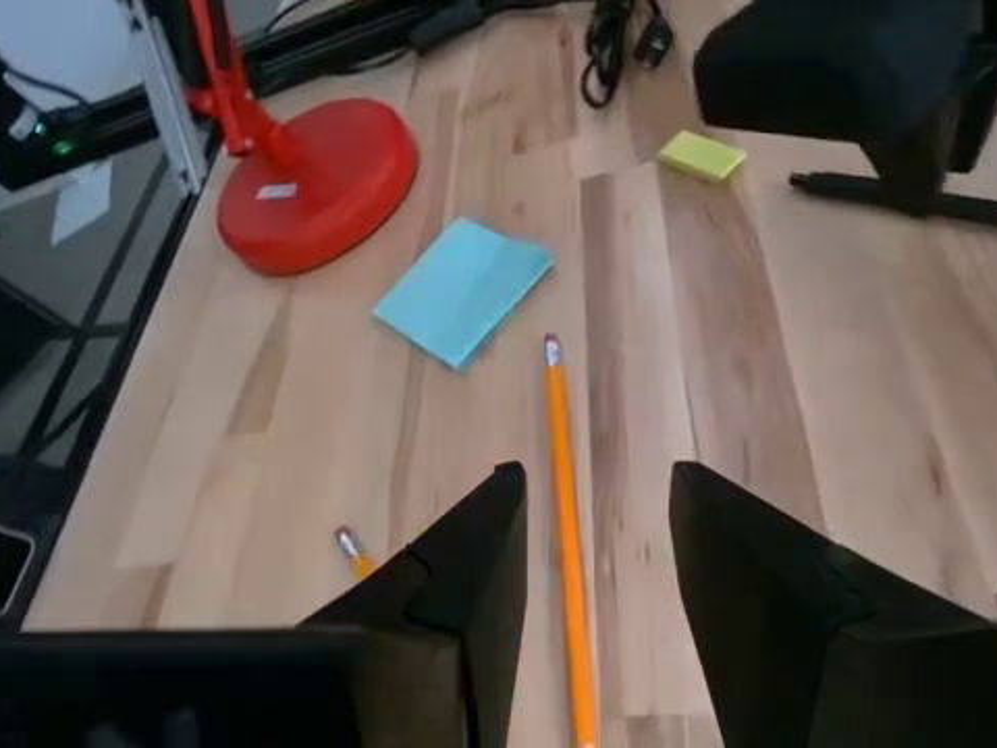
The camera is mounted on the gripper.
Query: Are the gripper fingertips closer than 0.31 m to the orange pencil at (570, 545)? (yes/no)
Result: yes
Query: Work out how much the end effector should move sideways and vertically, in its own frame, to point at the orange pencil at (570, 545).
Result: 0.001 m right, 0.102 m down
